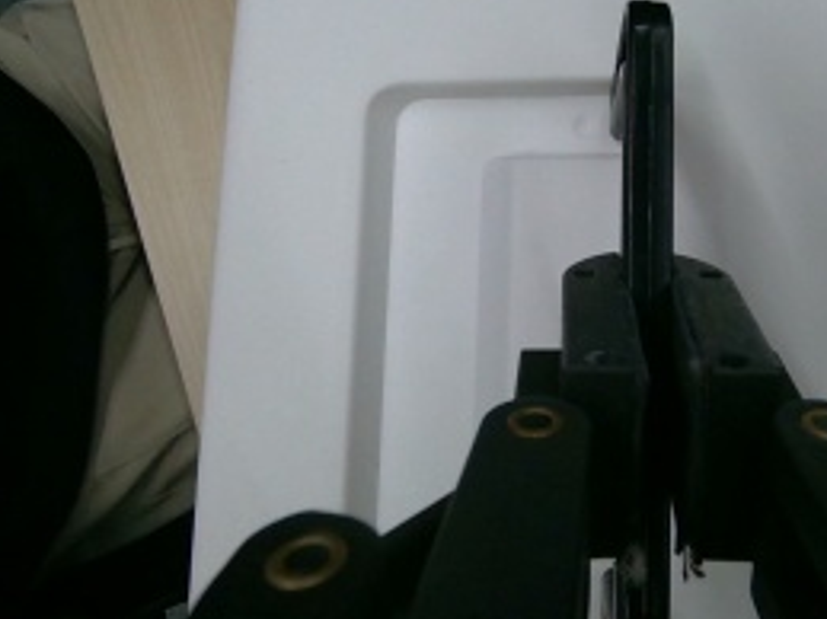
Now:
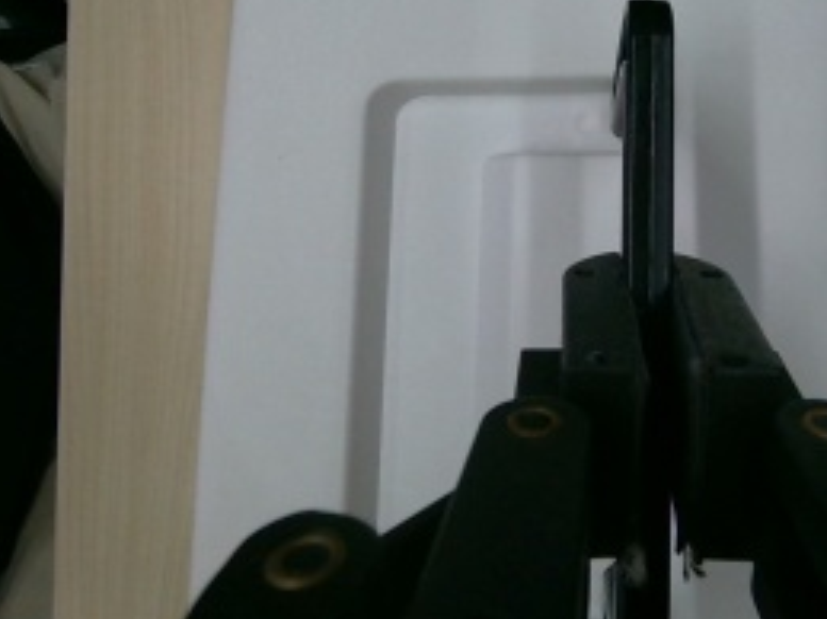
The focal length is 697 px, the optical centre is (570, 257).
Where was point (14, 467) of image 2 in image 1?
[79, 312]
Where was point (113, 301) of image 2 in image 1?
[148, 91]
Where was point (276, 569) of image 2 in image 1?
on the gripper
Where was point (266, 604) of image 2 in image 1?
on the gripper
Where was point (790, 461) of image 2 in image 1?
on the gripper
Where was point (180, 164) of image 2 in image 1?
out of view
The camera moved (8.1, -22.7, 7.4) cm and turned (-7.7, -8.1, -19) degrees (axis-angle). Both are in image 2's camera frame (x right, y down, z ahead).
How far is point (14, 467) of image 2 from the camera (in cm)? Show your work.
Same point in image 1: (79, 312)
Lens distortion: small
Corrected for the turn = (79, 312) rotated by (7.7, 8.1, 19) degrees = (230, 83)
Disparity in y = 83 - 467 = -384 px
Pixels from centre = 83 - 257 = -174 px
Depth = (focal length × move down - pixels from centre × move ahead) / disparity = (697 × (-22.7) - (-174) × 7.4) / (-384) = (-15821.9 - (-1287.6)) / (-384) = -14534.3 / (-384) = 37.8 cm
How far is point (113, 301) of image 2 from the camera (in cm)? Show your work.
Same point in image 1: (148, 91)
Lens distortion: small
Corrected for the turn = (148, 91) rotated by (7.7, 8.1, 19) degrees = (342, -109)
Disparity in y = -109 - 301 = -410 px
Pixels from centre = -109 - 257 = -366 px
Depth = (focal length × move down - pixels from centre × move ahead) / disparity = (697 × (-22.7) - (-366) × 7.4) / (-410) = (-15821.9 - (-2708.4)) / (-410) = -13113.5 / (-410) = 32.0 cm
